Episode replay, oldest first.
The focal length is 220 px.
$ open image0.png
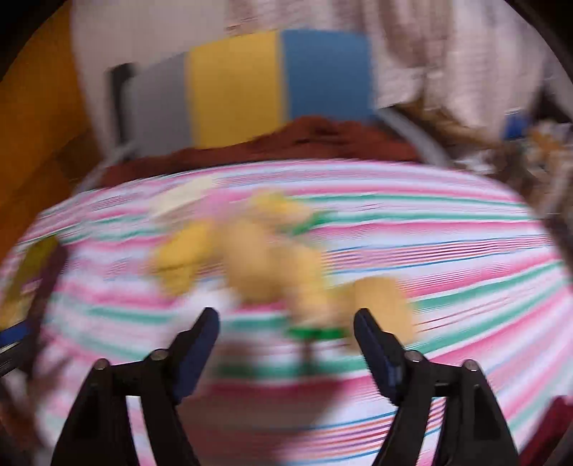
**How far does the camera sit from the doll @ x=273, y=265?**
172 millimetres

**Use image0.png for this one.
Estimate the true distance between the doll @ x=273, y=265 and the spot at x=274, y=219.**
104 millimetres

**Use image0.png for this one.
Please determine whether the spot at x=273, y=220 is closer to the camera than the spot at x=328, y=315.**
No

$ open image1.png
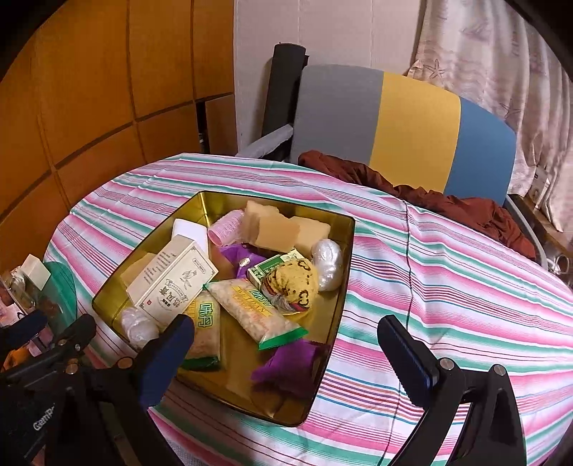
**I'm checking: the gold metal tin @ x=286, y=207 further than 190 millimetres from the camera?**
Yes

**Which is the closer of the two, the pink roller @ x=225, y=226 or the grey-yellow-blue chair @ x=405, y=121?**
The pink roller

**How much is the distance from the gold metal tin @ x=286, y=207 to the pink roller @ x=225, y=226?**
96 millimetres

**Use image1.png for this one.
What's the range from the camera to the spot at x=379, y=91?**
684 millimetres

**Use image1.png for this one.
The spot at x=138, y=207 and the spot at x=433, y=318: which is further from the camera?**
The spot at x=138, y=207

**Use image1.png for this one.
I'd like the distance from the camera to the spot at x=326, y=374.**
194 millimetres

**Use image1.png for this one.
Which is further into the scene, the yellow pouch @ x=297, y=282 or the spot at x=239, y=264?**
The spot at x=239, y=264

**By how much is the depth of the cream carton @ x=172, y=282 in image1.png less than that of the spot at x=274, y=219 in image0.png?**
66 millimetres

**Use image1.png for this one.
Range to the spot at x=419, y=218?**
410 millimetres

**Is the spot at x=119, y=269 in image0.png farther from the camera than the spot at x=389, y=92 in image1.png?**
No

